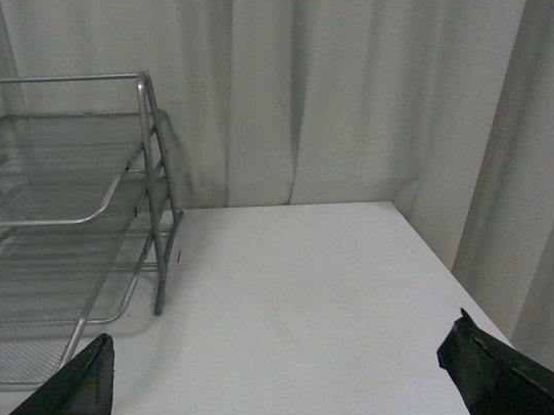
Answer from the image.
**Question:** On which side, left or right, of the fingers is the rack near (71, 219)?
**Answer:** left

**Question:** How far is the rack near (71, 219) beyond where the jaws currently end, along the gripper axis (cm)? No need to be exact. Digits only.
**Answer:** 27

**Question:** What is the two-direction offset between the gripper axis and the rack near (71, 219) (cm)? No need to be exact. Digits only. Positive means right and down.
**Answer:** -16, 10

